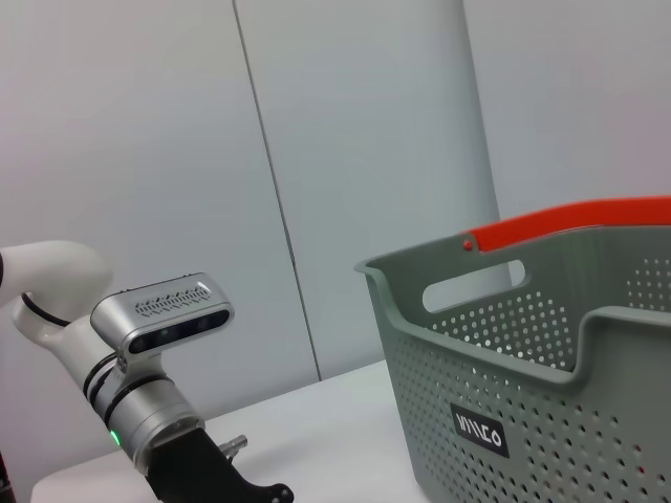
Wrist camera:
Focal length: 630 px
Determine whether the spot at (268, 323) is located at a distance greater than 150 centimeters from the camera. No.
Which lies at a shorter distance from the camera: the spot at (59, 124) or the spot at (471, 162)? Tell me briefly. Closer: the spot at (59, 124)
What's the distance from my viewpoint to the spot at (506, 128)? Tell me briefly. Roughly 87.8 centimeters from the viewpoint.
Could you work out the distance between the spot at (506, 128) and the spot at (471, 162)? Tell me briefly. I'd say 8.8 centimeters.
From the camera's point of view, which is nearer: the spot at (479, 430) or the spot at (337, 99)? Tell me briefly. The closer one is the spot at (479, 430).
